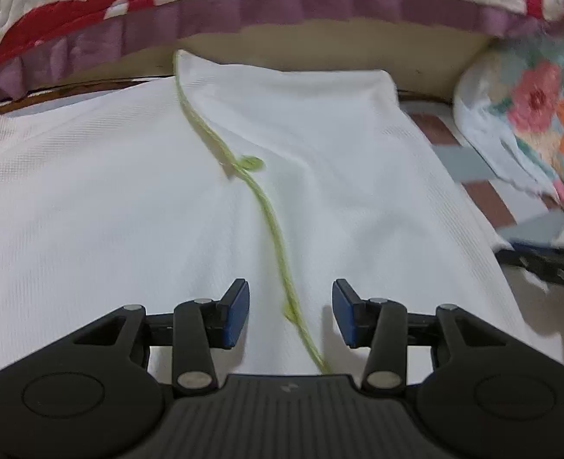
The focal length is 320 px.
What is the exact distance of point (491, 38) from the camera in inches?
14.39

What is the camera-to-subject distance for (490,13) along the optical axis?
0.291m

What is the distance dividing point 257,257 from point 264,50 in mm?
243

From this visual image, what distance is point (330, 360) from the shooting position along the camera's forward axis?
0.591 ft

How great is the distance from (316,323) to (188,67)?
0.868 feet

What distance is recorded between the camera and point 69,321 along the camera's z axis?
153 mm

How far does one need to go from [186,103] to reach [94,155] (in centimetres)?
9.6

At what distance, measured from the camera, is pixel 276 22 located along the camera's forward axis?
11.34 inches

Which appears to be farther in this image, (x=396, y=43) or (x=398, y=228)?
(x=396, y=43)

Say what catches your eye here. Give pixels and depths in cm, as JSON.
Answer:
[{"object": "white garment", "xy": [111, 212], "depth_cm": 19.9}, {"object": "green hem", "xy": [271, 221], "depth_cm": 21.9}]

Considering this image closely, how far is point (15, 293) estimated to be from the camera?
148 mm

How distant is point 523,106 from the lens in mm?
450

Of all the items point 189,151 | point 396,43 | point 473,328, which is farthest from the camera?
point 396,43

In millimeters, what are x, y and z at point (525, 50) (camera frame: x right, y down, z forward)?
(401, -288, 355)

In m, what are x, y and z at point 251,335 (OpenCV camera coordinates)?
(-0.018, 0.061, 0.179)

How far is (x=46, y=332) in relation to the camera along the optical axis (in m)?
0.145

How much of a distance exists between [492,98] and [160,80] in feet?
1.704

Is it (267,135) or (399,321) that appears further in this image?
(267,135)
